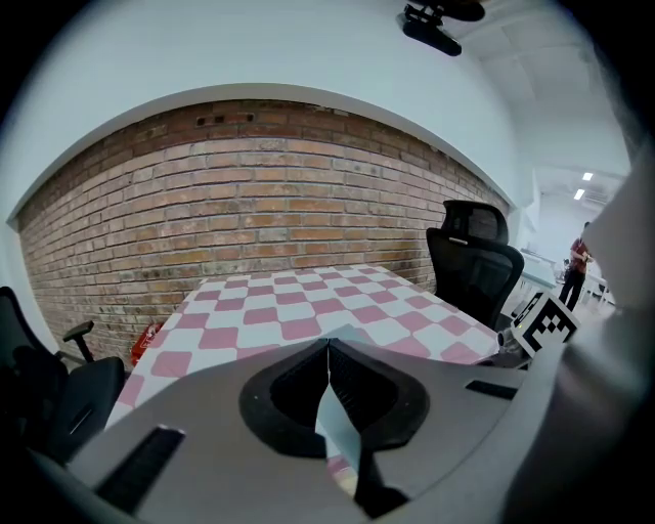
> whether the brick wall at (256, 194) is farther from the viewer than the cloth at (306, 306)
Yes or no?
yes
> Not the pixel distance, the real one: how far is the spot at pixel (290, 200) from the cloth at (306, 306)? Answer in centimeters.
40.3 cm
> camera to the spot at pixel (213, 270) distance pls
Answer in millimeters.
538 mm
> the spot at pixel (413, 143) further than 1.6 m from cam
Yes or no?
no
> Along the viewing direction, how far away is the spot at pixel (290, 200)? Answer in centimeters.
56.3 cm
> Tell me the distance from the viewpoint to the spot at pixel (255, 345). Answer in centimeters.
26.6 cm
